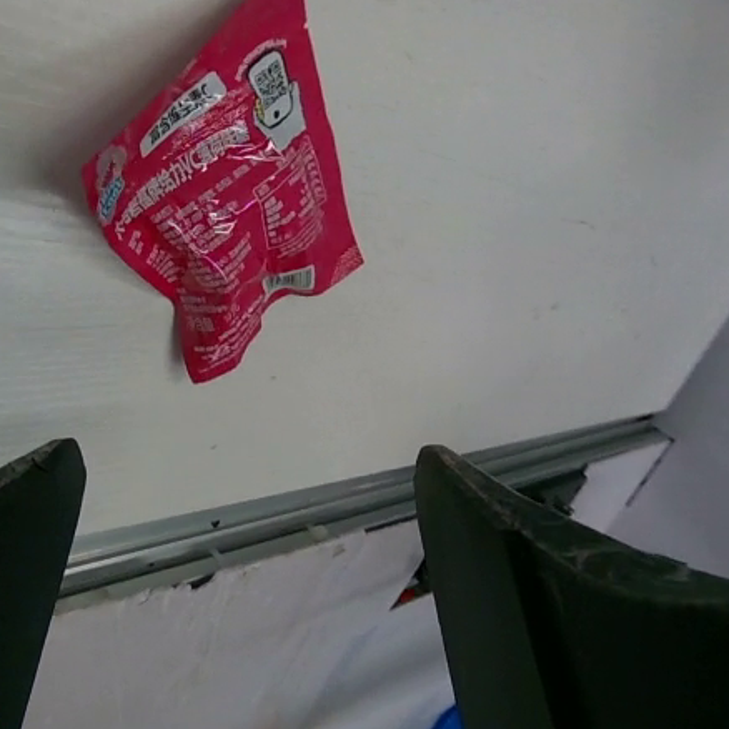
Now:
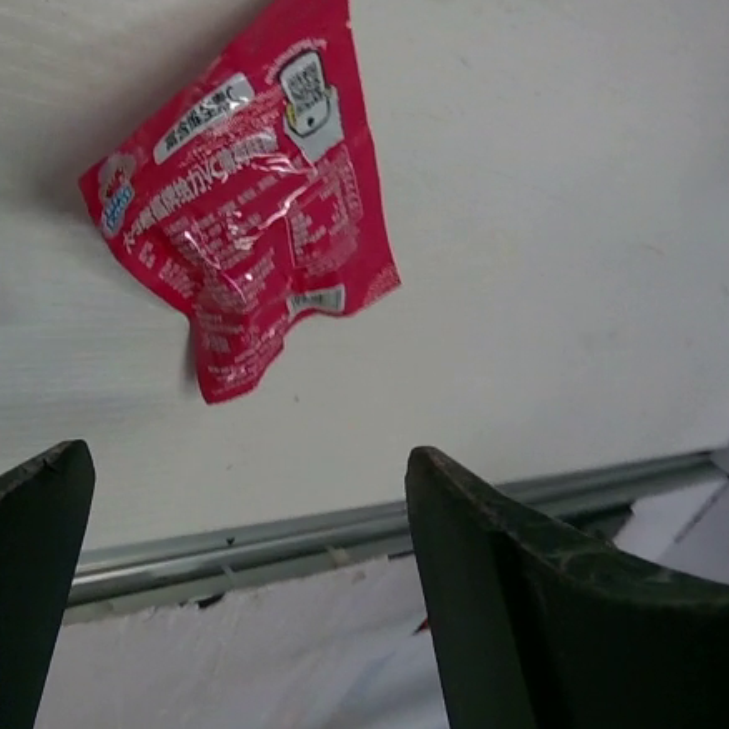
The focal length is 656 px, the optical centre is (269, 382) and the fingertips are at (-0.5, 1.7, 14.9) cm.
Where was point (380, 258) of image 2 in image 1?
[344, 239]
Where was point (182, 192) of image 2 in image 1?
[165, 182]
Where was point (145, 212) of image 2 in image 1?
[133, 202]
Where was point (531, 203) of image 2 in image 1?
[475, 185]
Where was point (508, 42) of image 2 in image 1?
[446, 37]
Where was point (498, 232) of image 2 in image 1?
[447, 212]
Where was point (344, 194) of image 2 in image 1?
[309, 180]
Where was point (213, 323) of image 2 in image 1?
[197, 305]
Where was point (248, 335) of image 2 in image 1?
[230, 314]
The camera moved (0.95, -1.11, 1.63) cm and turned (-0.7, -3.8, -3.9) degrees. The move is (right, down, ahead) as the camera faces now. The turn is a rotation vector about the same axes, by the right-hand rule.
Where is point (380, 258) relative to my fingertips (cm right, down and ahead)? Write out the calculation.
Same point in image 1: (344, 239)
Lens distortion: small
Corrected for the turn = (344, 239) rotated by (0.7, 3.8, 3.9) degrees = (399, 236)
Parallax in y = 236 - 258 = -22 px
Pixels from centre = 236 - 382 = -146 px
Depth = (focal length · move down - pixels from centre · move ahead) / parallax = (656 · (-1.11) - (-146) · 1.63) / (-22) = (-728.16 - (-237.98)) / (-22) = -490.18 / (-22) = 22.3 cm
Right of the camera = (x - centre x) · depth / focal length = (380 - 269) · 22.3 / 656 = 3.8 cm
Down from the camera = (y - centre y) · depth / focal length = (258 - 382) · 22.3 / 656 = -4.2 cm
From the fingertips = (right, down, depth) - fingertips = (3.8, -4.2, 22.3) - (-0.5, 1.7, 14.9) = (4.3, -5.9, 7.4) cm
Between the fingers? no
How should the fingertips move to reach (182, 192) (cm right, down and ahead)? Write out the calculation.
Same point in image 1: (165, 182)
Lens distortion: small
Corrected for the turn = (165, 182) rotated by (0.7, 3.8, 3.9) degrees = (223, 170)
Parallax in x = 223 - 182 = 41 px
Pixels from centre = 223 - 269 = -46 px
Depth = (focal length · move right - pixels from centre · move ahead) / parallax = (656 · 0.95 - (-46) · 1.63) / 41 = (623.2 - (-74.98)) / 41 = 698.18 / 41 = 17.0 cm
Right of the camera = (x - centre x) · depth / focal length = (182 - 269) · 17.0 / 656 = -2.3 cm
Down from the camera = (y - centre y) · depth / focal length = (192 - 382) · 17.0 / 656 = -4.9 cm
From the fingertips = (right, down, depth) - fingertips = (-2.3, -4.9, 17.0) - (-0.5, 1.7, 14.9) = (-1.8, -6.6, 2.1) cm
Between the fingers? no
